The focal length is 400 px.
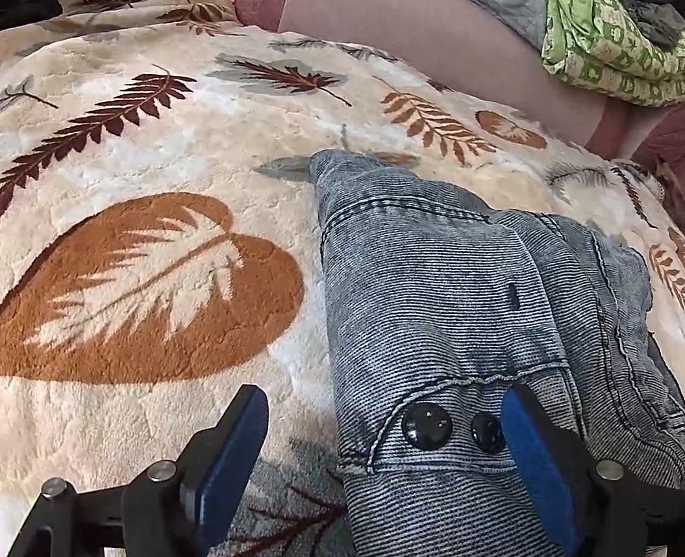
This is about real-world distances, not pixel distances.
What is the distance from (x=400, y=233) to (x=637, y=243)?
0.394 meters

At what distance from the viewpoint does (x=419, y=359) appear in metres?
0.122

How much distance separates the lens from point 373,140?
32.1 centimetres

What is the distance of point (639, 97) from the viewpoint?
53.2 cm

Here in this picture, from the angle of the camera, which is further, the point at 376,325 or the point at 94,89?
the point at 94,89

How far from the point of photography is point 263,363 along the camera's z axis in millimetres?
150

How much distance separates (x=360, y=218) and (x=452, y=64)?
1.809ft

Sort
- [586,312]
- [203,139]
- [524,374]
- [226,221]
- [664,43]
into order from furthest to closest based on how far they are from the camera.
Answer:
[664,43] > [203,139] > [226,221] > [586,312] > [524,374]

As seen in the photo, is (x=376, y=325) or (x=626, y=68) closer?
(x=376, y=325)

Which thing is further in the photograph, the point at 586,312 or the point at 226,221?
the point at 226,221

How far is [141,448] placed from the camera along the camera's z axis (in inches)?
4.36

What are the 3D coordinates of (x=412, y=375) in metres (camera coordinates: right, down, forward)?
(0.021, 0.030, 0.119)

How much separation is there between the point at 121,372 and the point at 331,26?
1.971 ft

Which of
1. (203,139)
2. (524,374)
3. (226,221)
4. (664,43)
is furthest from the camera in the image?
(664,43)

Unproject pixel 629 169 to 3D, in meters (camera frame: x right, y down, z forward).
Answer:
(0.576, -0.228, 0.633)

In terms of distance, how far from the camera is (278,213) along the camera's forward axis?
8.58 inches

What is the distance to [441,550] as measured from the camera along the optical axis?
0.084m

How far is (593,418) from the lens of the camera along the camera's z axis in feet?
0.398

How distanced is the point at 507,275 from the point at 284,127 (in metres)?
0.213

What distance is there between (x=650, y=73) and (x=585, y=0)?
18.9cm

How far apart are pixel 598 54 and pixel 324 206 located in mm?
573

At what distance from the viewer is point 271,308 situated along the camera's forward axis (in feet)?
0.558

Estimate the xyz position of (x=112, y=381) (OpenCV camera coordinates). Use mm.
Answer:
(-83, 36, 122)
